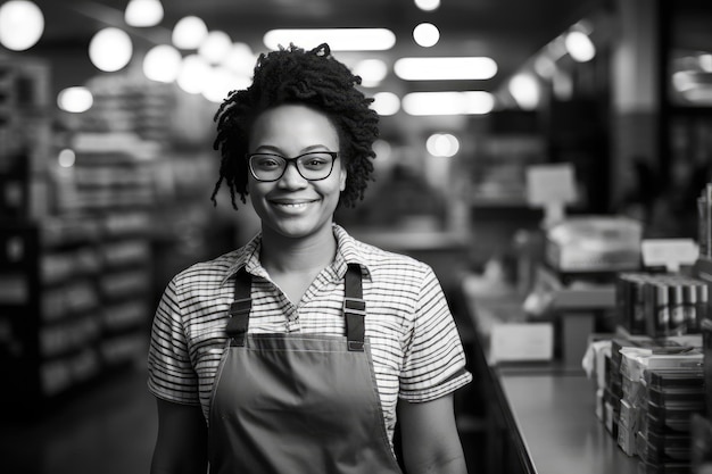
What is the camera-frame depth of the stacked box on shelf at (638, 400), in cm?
211.0
